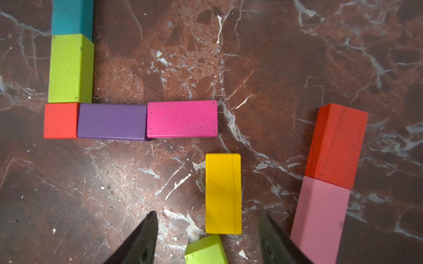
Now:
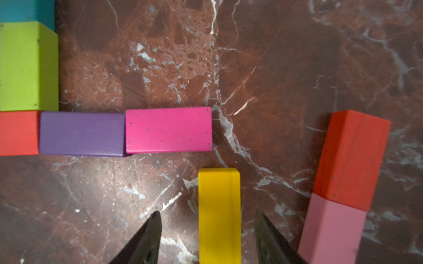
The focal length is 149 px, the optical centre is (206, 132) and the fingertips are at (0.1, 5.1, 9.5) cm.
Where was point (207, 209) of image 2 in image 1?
[212, 188]
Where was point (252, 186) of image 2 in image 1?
[251, 169]
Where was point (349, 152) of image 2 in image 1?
[333, 138]
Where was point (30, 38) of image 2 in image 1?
[75, 46]
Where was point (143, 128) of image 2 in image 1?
[161, 117]
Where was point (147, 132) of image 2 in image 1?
[164, 120]
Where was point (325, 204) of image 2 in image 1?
[313, 183]
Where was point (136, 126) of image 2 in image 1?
[156, 115]
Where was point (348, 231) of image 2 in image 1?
[334, 207]
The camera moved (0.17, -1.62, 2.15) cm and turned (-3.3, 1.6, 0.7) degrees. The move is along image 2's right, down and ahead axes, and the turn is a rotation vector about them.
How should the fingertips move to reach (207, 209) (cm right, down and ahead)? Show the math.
In image 1: (212, 188)
Lens distortion: small
Without the rotation = (212, 188) rotated by (3.3, -1.6, -0.7) degrees = (208, 178)
Disparity in y = 178 - 209 = -31 px
Pixels from centre = 178 - 132 = 46 px
Depth = (focal length × move down - pixels from centre × move ahead) / disparity = (149 × (-1.62) - 46 × 2.15) / (-31) = (-241.38 - 98.9) / (-31) = -340.28 / (-31) = 11.0 cm
Right of the camera ≈ 0.0 cm
Down from the camera ≈ 5.3 cm
From the fingertips = (right, down, depth) - fingertips = (0.0, 5.3, 11.0) - (0.1, 5.1, 9.5) = (-0.1, 0.2, 1.5) cm
Between the fingers? maybe
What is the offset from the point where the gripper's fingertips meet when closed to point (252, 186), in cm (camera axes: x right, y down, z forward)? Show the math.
In image 1: (251, 169)
Lens distortion: small
Without the rotation = (251, 169) rotated by (3.3, -1.6, -0.7) degrees = (246, 159)
Disparity in y = 159 - 186 = -27 px
Pixels from centre = 159 - 132 = 27 px
Depth = (focal length × move down - pixels from centre × move ahead) / disparity = (149 × (-1.62) - 27 × 2.15) / (-27) = (-241.38 - 58.05) / (-27) = -299.43 / (-27) = 11.1 cm
Right of the camera ≈ 3.4 cm
Down from the camera ≈ 3.8 cm
From the fingertips = (right, down, depth) - fingertips = (3.4, 3.8, 11.1) - (0.1, 5.1, 9.5) = (3.3, -1.3, 1.6) cm
Between the fingers? no
